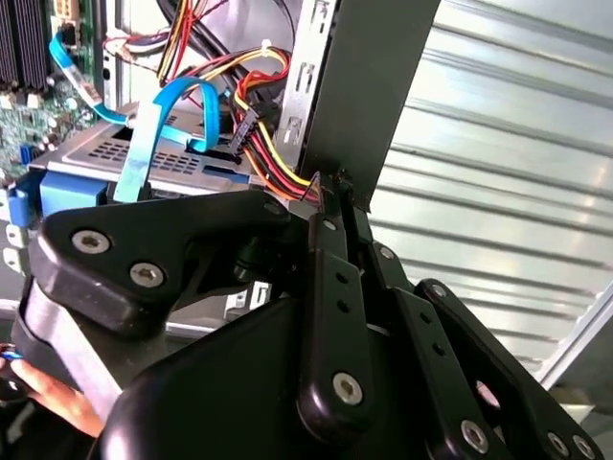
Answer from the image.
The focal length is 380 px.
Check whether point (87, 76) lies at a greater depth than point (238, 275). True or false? True
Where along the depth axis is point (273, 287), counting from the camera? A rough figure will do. 5 in
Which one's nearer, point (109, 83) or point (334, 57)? Point (334, 57)
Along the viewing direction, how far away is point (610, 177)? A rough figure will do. 15 in
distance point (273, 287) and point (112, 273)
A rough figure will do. 2 in
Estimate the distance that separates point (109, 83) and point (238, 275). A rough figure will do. 11 in
